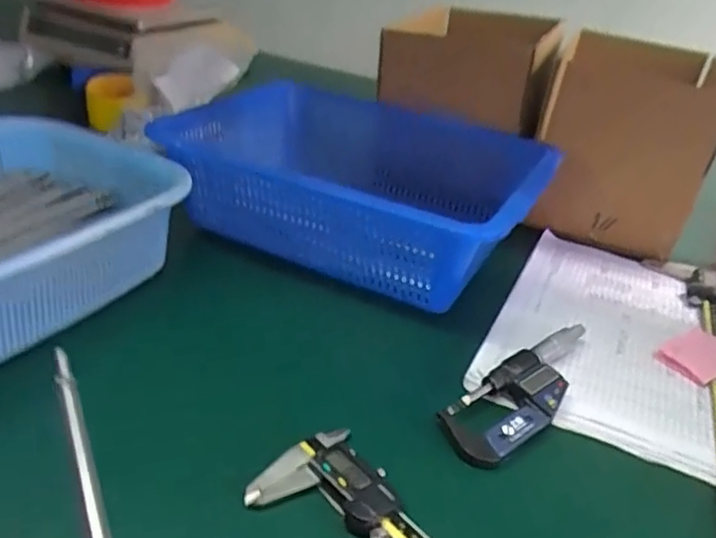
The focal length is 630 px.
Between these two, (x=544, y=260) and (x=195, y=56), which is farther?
(x=195, y=56)

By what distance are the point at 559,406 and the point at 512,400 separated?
0.03m

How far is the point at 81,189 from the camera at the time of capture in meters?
0.55

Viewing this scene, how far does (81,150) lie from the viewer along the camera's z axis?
22.09 inches

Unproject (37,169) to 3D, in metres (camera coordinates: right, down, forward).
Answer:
(-0.280, -0.087, 0.551)

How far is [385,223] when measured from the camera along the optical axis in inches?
20.02

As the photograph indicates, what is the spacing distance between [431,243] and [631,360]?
19.6 centimetres

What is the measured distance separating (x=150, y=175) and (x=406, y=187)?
0.29 m

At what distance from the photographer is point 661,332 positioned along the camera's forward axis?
56.5cm

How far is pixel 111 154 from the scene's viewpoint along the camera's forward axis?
0.56 meters

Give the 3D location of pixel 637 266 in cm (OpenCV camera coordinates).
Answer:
(29.8, -0.2, 66.6)

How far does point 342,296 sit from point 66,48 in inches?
23.02

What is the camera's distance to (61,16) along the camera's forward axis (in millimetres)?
837

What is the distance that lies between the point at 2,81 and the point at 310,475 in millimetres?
724

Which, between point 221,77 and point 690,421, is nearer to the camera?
point 690,421

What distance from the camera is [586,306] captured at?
588 millimetres

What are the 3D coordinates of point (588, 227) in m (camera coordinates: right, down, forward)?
(0.255, -0.046, 0.692)

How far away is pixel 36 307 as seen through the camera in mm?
428

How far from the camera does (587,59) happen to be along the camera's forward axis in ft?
2.35

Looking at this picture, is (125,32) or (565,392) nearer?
(565,392)

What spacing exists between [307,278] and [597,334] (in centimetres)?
26.1

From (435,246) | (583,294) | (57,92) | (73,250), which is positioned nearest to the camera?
(73,250)

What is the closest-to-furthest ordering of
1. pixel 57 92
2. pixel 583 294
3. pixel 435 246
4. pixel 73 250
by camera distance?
pixel 73 250
pixel 435 246
pixel 583 294
pixel 57 92
